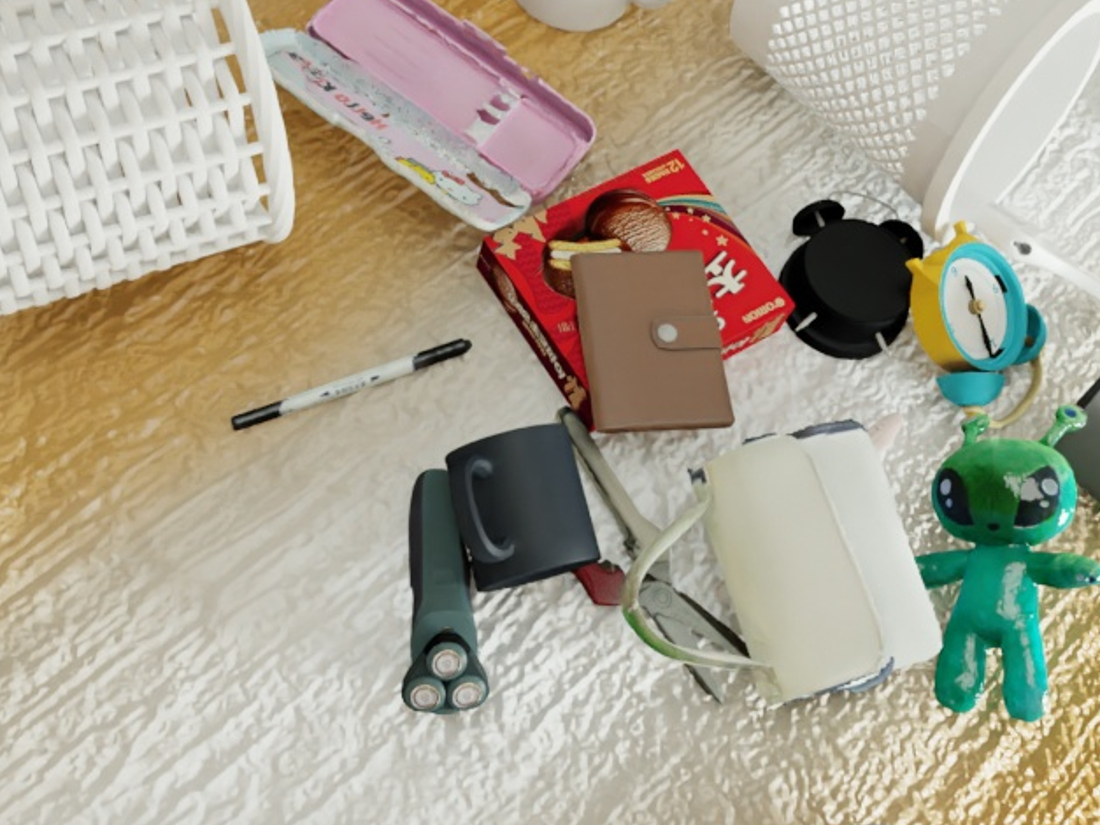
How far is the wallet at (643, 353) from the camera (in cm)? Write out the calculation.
Opposite edges: (652, 252), (652, 431)
Real size ≈ 10.8 cm
Apparent size = 431 - 252 = 179 px
Focal length ≈ 1610 px
Depth = focal length · real size / apparent size = 1610 · 10.8 / 179 = 97.1 cm
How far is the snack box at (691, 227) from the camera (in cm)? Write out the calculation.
Opposite edges: (525, 340), (738, 229)
Real size ≈ 15.3 cm
Apparent size = √((738 - 525)² + (340 - 229)²) = 240 px
Depth = focal length · real size / apparent size = 1610 · 15.3 / 240 = 102.6 cm
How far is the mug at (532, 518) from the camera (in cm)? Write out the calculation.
Opposite edges: (499, 433), (539, 580)
Real size ≈ 8.4 cm
Apparent size = √((539 - 499)² + (580 - 433)²) = 152 px
Depth = focal length · real size / apparent size = 1610 · 8.4 / 152 = 89.0 cm
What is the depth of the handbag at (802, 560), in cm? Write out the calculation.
Opposite edges: (627, 609), (935, 609)
Real size ≈ 17.3 cm
Apparent size = 935 - 627 = 308 px
Depth = focal length · real size / apparent size = 1610 · 17.3 / 308 = 90.4 cm
